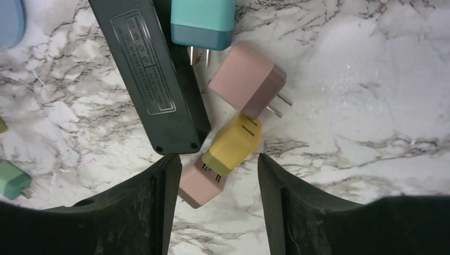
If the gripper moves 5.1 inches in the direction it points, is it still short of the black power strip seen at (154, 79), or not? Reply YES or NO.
NO
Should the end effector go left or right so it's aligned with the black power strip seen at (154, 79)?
left
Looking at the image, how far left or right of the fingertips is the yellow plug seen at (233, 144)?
0.4 inches to the right
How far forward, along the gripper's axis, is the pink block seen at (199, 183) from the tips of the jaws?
0.9 inches
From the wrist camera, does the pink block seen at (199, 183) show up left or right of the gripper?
left
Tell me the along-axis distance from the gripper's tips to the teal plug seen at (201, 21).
2.8 inches
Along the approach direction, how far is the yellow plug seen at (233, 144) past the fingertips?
0.9 inches
